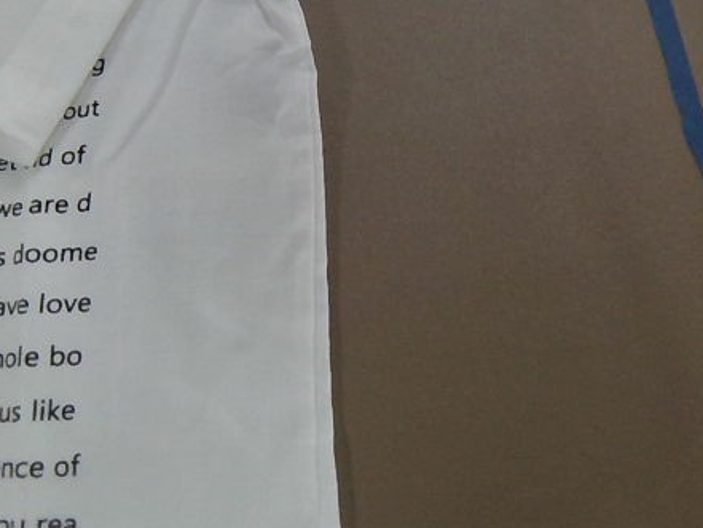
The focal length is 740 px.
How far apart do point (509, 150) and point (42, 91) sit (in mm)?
206

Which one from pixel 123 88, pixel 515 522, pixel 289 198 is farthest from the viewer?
pixel 123 88

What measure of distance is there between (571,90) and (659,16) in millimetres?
49

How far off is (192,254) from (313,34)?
11.3cm

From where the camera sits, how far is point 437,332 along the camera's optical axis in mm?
291

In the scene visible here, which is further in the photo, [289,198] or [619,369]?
[289,198]

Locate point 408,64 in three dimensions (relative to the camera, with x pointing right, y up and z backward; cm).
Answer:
(2.5, 8.7, -32.1)

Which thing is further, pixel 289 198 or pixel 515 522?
pixel 289 198

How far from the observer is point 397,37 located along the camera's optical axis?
325 millimetres

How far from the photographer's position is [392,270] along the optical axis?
0.30 meters

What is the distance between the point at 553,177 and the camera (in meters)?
0.30

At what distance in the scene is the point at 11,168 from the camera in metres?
0.34

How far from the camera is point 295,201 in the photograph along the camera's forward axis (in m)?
0.31

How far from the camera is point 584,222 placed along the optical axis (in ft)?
0.96

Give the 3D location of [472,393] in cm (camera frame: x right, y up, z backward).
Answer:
(4.7, -5.0, -28.4)

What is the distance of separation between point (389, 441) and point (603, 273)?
0.11 meters

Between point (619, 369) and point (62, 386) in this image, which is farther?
point (62, 386)

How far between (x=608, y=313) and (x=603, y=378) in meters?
0.03

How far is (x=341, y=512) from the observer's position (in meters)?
0.28

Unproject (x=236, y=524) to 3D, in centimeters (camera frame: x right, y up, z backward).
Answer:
(-4.4, -10.0, -28.4)

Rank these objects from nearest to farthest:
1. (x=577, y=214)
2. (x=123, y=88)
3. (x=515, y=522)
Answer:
(x=515, y=522), (x=577, y=214), (x=123, y=88)

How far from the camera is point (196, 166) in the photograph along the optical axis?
0.33 m

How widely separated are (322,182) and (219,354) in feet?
0.28
